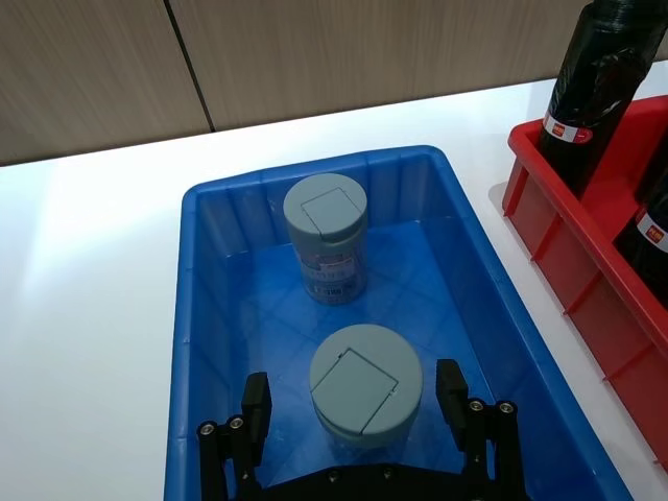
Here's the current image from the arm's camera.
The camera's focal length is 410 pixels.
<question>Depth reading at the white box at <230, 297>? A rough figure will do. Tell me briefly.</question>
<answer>The camera can't see the white box from here.</answer>
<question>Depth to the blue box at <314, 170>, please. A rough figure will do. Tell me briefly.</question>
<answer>Its depth is about 27 cm.</answer>
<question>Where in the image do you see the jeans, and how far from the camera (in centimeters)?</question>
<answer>I'd need a view that shows the jeans, and this one doesn't.</answer>
